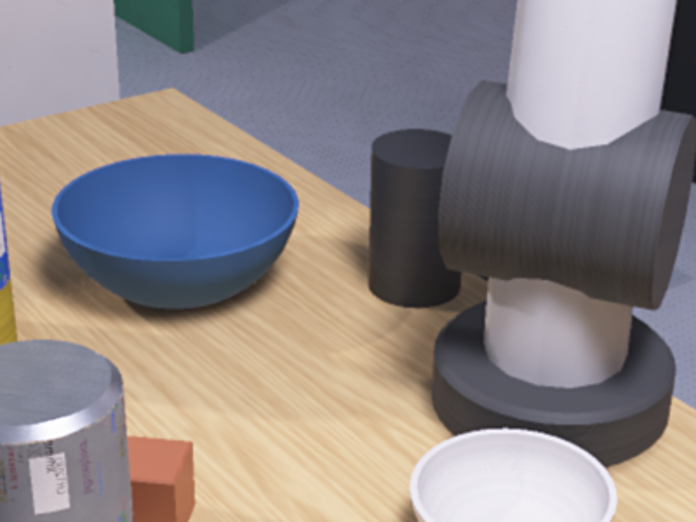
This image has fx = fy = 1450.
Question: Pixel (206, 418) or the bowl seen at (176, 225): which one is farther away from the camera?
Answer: The bowl seen at (176, 225) is further.

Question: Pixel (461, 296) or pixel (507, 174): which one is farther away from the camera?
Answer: Pixel (461, 296) is further.

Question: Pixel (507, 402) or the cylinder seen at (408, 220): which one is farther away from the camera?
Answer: The cylinder seen at (408, 220) is further.

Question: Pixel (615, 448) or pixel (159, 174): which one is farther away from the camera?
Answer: Pixel (159, 174) is further.

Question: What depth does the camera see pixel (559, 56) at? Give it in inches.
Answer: It's roughly 25.1 inches from the lens.

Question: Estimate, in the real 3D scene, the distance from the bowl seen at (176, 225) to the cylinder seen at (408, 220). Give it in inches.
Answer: Best guess: 6.3 inches.

